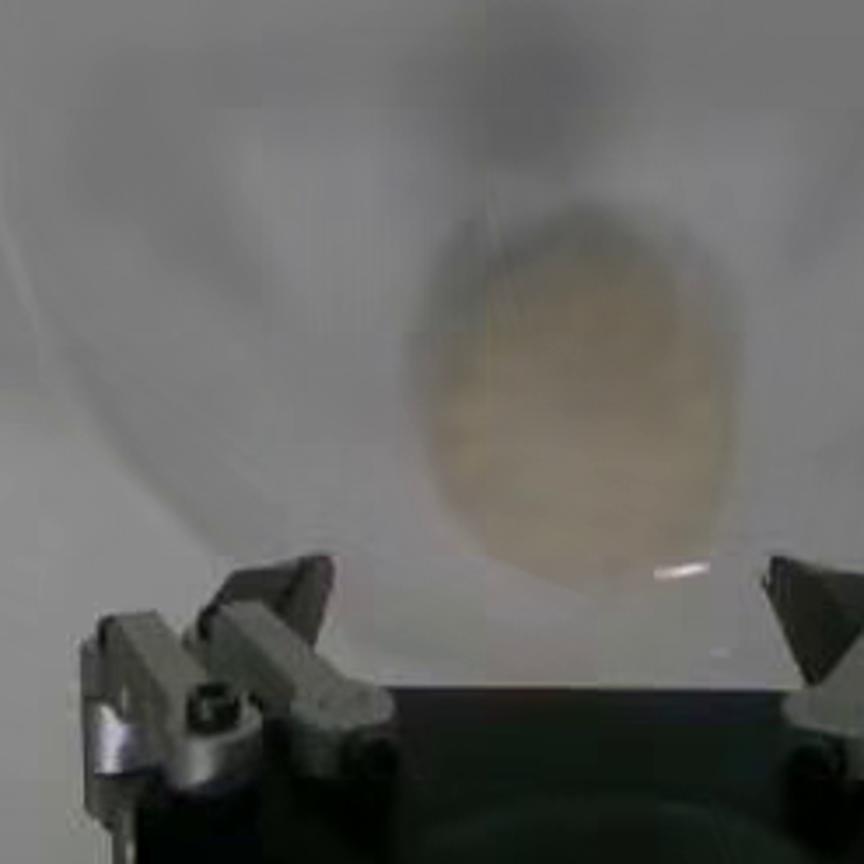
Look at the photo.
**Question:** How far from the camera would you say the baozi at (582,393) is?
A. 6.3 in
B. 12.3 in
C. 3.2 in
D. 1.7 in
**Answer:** B.

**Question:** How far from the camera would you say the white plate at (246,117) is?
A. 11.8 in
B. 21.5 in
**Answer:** A.

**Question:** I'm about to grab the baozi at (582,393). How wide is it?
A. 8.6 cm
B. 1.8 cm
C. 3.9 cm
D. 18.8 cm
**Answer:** A.

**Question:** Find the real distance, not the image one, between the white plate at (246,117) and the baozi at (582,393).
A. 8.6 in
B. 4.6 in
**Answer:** B.

